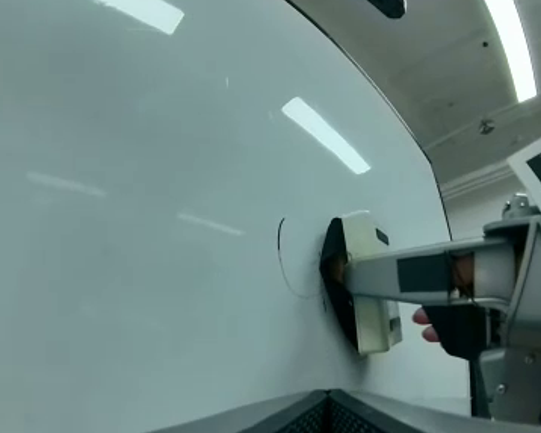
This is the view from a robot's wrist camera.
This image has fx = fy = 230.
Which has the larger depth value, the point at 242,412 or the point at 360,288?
The point at 360,288
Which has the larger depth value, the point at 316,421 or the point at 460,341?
The point at 460,341
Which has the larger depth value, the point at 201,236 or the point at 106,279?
The point at 201,236
